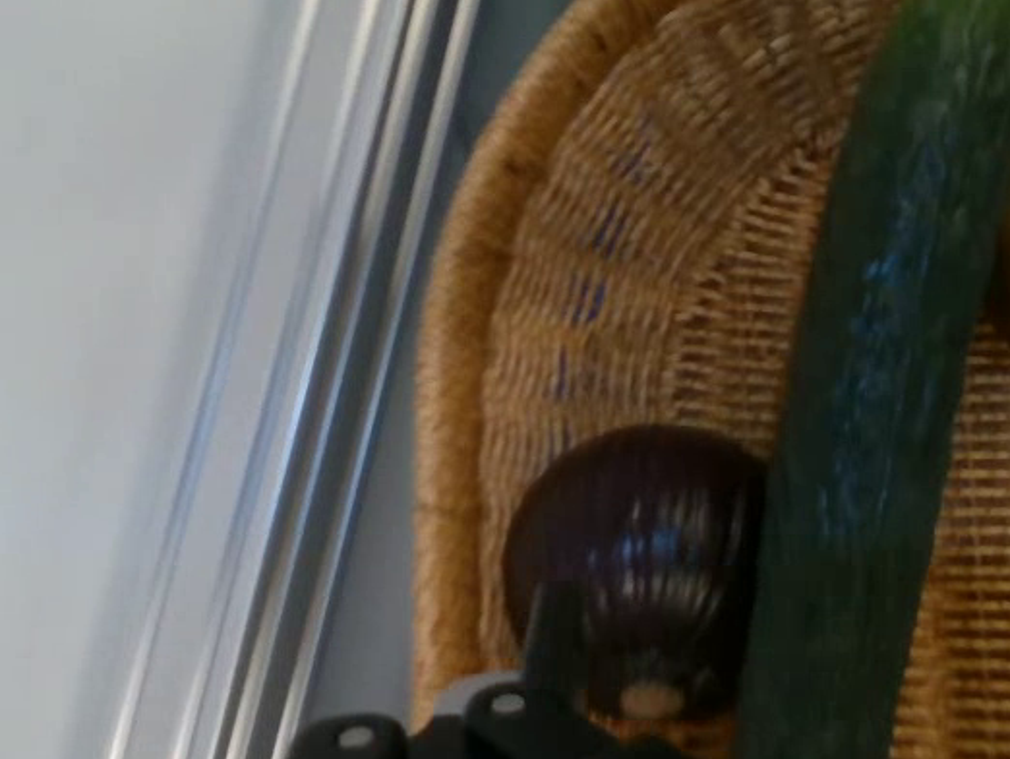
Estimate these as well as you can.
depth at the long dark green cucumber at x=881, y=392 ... 26 cm
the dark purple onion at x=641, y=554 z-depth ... 28 cm
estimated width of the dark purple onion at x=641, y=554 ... 6 cm
